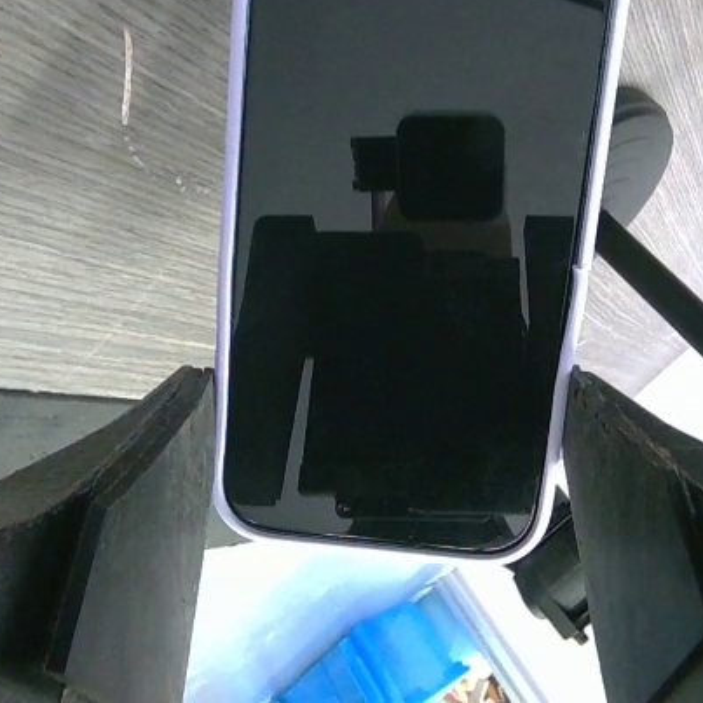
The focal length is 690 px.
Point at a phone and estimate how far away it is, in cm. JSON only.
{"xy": [428, 14], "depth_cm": 12.7}
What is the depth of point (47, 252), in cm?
17.2
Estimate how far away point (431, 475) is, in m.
0.146
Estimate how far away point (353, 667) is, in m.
0.787
